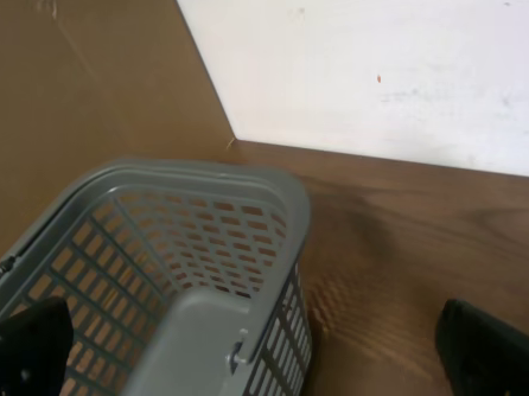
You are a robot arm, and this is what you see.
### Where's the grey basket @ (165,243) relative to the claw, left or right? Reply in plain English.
To center on the grey basket @ (165,243), the arm must translate left.

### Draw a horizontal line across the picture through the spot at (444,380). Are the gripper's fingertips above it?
Yes.

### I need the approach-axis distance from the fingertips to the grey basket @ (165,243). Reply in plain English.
The grey basket @ (165,243) lies ahead of the gripper tips, along the gripper axis, by 364 millimetres.

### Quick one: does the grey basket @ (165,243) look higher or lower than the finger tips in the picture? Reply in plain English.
The grey basket @ (165,243) is higher in the picture.

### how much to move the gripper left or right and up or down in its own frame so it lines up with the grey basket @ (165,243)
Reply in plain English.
The sideways and vertical offset from the gripper's axis to the grey basket @ (165,243) is 116 millimetres left and 233 millimetres down.

